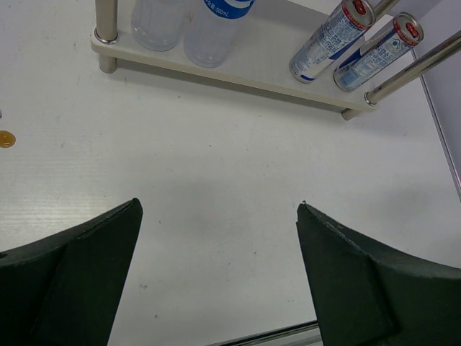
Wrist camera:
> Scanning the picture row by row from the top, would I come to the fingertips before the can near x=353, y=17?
no
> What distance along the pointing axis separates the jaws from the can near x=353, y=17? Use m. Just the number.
0.304
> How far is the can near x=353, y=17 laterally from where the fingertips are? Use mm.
right: 161
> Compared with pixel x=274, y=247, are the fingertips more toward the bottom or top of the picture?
top
